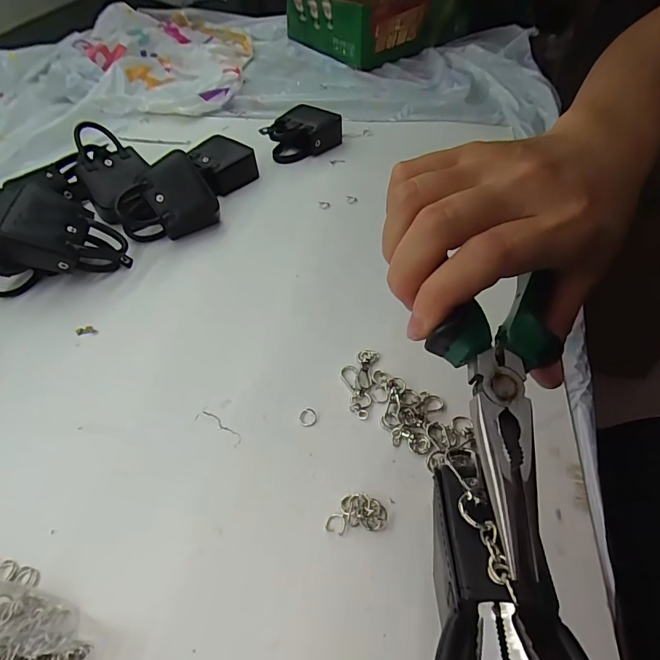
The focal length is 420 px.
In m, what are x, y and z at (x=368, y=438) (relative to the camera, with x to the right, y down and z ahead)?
(0.028, 0.077, 0.300)

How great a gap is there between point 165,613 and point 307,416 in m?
0.142

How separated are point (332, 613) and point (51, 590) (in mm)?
162

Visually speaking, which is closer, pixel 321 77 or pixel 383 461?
pixel 383 461

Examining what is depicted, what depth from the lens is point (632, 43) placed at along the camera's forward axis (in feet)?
0.888

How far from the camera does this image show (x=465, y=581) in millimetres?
132

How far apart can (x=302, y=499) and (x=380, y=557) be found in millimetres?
60

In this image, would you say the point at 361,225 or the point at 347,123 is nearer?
the point at 361,225

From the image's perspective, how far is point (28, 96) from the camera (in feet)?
2.226

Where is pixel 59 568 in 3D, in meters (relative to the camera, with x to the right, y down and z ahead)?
(-0.161, 0.142, 0.252)

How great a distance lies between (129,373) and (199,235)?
177 millimetres

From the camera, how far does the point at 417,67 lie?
2.504 feet

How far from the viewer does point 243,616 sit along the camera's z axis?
233mm

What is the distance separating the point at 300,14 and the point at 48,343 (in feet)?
2.360

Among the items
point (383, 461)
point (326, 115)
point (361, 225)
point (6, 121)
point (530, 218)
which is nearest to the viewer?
point (530, 218)

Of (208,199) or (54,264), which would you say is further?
(208,199)

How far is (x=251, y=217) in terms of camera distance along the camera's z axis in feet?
1.545

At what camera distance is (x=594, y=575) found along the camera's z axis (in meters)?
0.236

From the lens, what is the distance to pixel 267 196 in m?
0.485

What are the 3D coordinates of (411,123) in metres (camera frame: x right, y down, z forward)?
(0.119, -0.299, 0.613)

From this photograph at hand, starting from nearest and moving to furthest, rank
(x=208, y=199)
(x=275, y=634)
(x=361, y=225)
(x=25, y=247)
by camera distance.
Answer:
(x=275, y=634) < (x=25, y=247) < (x=208, y=199) < (x=361, y=225)

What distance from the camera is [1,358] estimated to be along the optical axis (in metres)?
0.365

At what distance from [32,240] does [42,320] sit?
0.075 m
